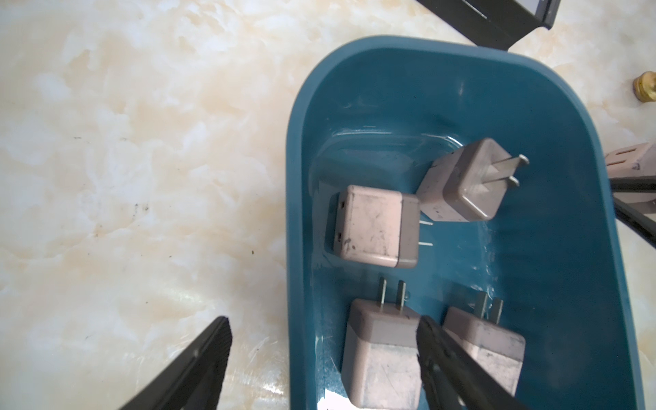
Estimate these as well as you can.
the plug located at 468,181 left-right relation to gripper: right
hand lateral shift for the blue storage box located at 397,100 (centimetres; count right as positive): 4.3
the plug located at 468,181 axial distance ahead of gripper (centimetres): 5.2
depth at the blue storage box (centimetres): 13.8
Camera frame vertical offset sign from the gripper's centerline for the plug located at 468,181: up
